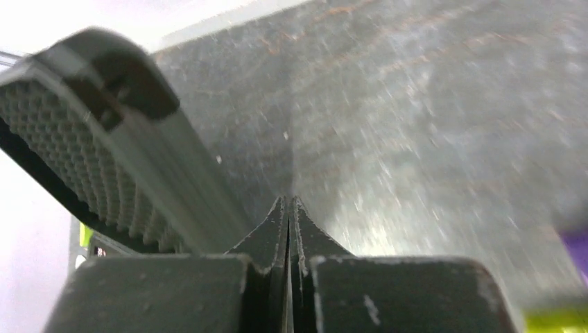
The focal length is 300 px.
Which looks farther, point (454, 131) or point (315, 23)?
point (315, 23)

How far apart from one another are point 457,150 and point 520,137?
3.4 centimetres

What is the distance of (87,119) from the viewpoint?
131mm

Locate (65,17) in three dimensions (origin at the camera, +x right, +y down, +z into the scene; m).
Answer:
(-0.297, -0.196, 0.389)

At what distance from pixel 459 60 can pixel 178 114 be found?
18.2 centimetres

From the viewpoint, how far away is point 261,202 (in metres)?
0.300

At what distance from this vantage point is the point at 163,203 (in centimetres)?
16.7

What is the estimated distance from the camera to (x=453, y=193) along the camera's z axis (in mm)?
197

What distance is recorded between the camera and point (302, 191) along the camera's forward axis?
27.0 cm

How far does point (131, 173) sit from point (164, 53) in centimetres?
32.8

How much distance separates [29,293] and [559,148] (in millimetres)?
873

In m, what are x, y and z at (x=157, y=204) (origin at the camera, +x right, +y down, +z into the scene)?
(-0.076, 0.021, 0.168)

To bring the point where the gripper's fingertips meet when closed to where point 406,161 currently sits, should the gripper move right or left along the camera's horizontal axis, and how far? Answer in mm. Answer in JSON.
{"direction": "right", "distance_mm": 84}

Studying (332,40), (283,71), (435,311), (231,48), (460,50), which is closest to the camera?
(435,311)

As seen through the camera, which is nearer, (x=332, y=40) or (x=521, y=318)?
(x=521, y=318)

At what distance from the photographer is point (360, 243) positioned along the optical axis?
0.235 meters

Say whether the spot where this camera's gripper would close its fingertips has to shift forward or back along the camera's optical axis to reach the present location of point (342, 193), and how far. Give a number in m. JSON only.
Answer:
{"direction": "forward", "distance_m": 0.097}

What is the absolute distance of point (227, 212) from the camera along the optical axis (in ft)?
0.669

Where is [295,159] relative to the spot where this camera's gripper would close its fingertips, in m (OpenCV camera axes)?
(0.004, -0.024, 0.127)

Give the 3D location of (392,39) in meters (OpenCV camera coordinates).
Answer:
(0.076, -0.096, 0.225)

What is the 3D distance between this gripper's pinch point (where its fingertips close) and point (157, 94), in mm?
86

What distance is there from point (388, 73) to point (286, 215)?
16.2 centimetres

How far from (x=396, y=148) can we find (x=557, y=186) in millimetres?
94

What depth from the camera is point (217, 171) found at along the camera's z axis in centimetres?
19.6

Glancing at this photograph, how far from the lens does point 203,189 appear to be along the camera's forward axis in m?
0.185

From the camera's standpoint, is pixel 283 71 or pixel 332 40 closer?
pixel 332 40

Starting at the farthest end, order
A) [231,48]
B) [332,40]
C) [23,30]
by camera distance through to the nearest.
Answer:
[23,30], [231,48], [332,40]
